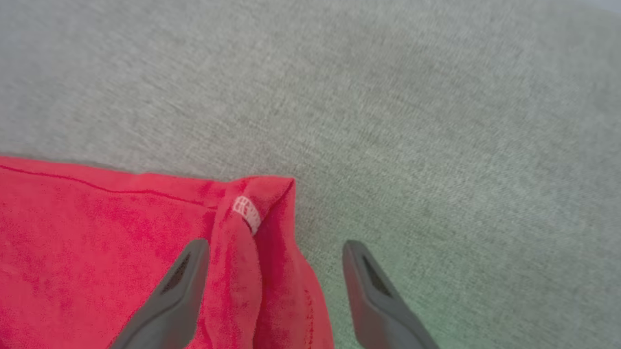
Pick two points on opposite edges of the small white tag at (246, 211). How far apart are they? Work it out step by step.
Actual span ~ 1.4 cm
Edges: (236, 198), (258, 227)
Apparent span = sqrt((258 - 236)**2 + (227 - 198)**2) = 36 px
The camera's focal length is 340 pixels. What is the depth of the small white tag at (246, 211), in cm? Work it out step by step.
Distance from the camera = focal length * actual span / apparent span = 340 * 1.4 / 36 = 13.2 cm
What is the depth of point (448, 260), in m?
0.144
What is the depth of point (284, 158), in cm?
15.5
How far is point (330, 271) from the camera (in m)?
0.144
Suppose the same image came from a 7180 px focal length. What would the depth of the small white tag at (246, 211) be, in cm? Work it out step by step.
Distance from the camera = focal length * actual span / apparent span = 7180 * 1.4 / 36 = 279.2 cm
